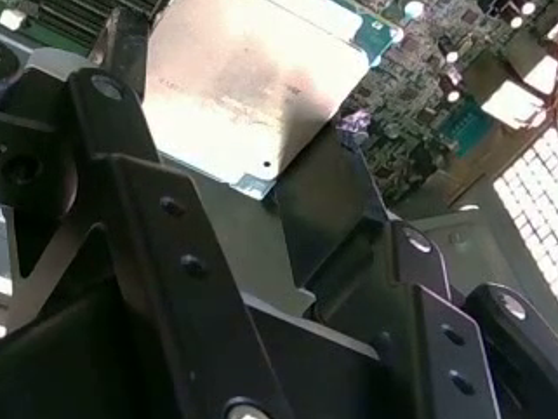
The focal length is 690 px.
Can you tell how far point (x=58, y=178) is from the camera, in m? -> Somewhere near 0.103 m.
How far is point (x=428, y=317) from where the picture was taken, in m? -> Looks like 0.099 m.
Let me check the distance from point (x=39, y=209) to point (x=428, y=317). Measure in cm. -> Straight line: 5.9 cm.
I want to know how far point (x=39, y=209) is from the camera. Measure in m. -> Somewhere near 0.104 m.
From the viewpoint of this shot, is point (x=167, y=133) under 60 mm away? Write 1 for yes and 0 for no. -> 0
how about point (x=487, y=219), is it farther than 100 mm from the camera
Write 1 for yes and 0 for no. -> 1
